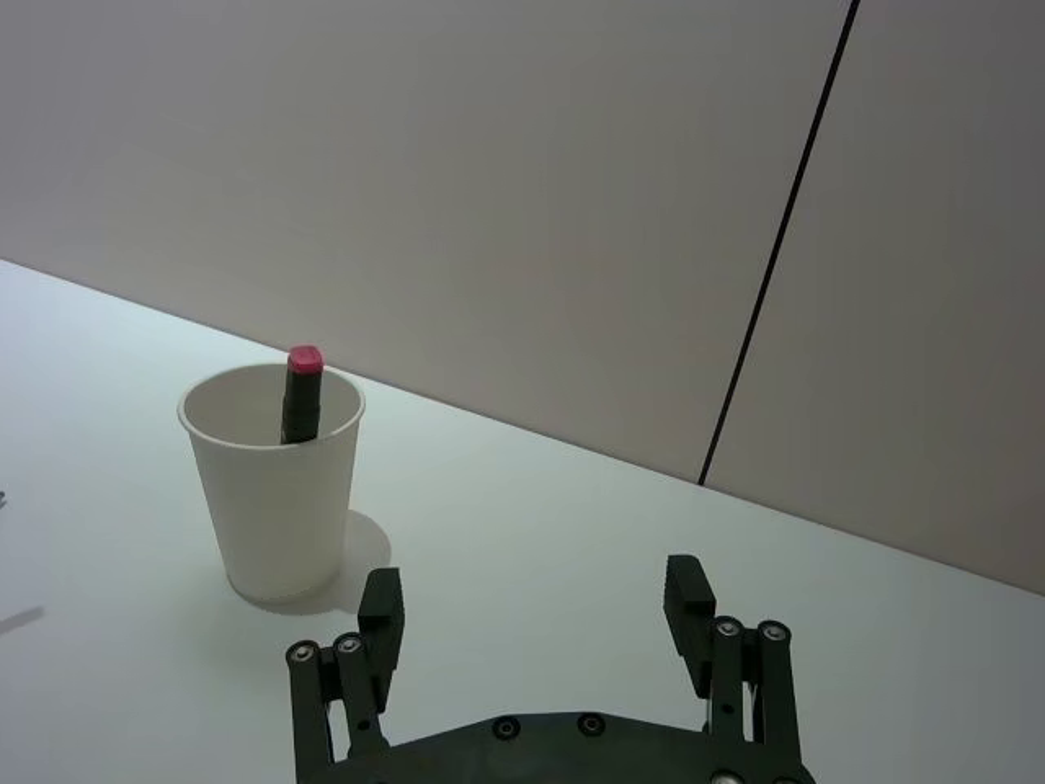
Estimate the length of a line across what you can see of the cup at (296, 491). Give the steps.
Actual span: about 12.5 cm
Opposite edges: (258, 366), (324, 582)
Span in pixels = sqrt((324 - 258)^2 + (582 - 366)^2) = 226 px
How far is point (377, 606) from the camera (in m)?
0.16
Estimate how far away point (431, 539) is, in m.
0.41
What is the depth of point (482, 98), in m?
0.44
